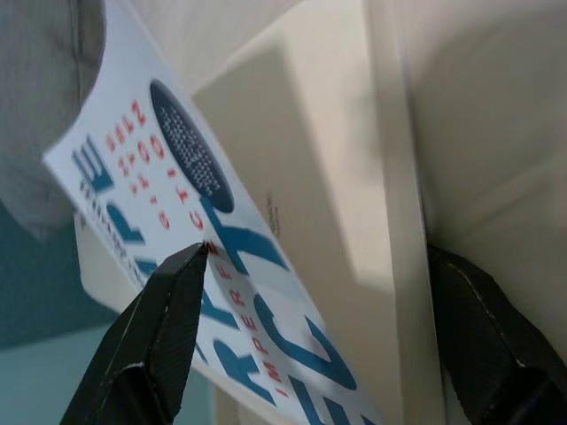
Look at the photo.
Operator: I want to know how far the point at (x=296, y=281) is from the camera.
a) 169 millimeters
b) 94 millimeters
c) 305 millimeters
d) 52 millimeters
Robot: b
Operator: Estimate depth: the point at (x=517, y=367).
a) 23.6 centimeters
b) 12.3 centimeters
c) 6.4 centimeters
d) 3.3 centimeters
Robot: c
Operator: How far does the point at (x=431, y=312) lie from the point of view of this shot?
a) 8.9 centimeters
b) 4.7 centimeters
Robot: a
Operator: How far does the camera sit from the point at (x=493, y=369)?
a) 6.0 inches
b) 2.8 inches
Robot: b
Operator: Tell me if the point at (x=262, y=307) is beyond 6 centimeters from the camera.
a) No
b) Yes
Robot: b
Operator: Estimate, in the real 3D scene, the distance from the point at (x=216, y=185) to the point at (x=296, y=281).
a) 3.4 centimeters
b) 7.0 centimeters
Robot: a
